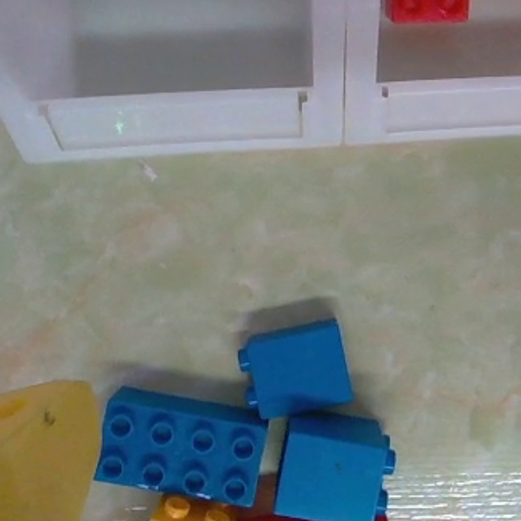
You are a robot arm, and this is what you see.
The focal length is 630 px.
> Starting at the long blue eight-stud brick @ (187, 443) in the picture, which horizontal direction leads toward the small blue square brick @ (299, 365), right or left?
right
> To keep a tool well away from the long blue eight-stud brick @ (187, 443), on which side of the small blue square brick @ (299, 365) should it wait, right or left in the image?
right
